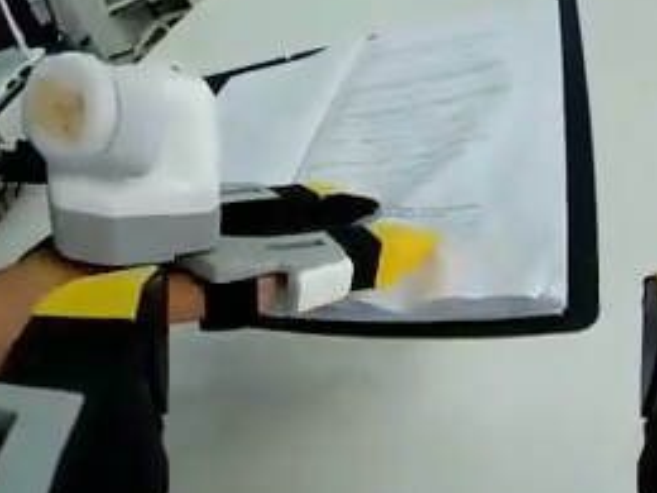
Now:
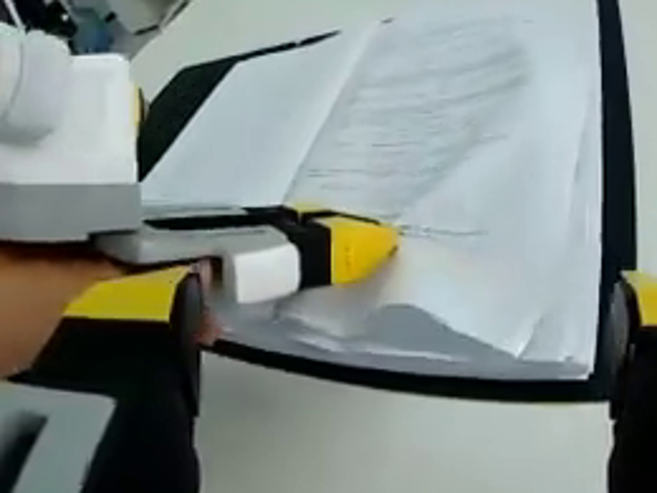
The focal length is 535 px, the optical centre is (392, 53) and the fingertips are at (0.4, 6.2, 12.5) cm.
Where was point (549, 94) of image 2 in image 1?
[526, 99]
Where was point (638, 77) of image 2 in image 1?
[596, 82]
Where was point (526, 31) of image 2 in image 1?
[504, 44]
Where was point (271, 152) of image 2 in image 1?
[273, 150]
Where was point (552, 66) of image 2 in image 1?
[528, 75]
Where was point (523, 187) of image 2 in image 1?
[502, 172]
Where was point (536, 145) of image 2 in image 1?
[517, 143]
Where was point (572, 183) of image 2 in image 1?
[545, 170]
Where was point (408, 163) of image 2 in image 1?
[399, 154]
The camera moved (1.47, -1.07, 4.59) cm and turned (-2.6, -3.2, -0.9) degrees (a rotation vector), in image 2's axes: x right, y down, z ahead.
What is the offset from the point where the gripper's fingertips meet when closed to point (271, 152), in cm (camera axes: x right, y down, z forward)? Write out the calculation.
In image 1: (273, 150)
Lens distortion: small
Corrected for the turn = (273, 150) rotated by (2.6, 3.2, 0.9) degrees = (303, 123)
Shift in x = 303 - 271 = 32 px
Pixels from centre = 303 - 392 = -89 px
Depth = (focal length * move right - pixels from centre * move ahead) / shift = (535 * 1.47 - (-89) * 4.59) / 32 = (786.45 - (-408.51)) / 32 = 1194.96 / 32 = 37.3 cm
Right of the camera ≈ -8.7 cm
Down from the camera ≈ 7.2 cm
From the fingertips = (right, down, depth) - fingertips = (-8.7, 7.2, 37.3) - (0.4, 6.2, 12.5) = (-9.1, 1.0, 24.8) cm
Between the fingers? no
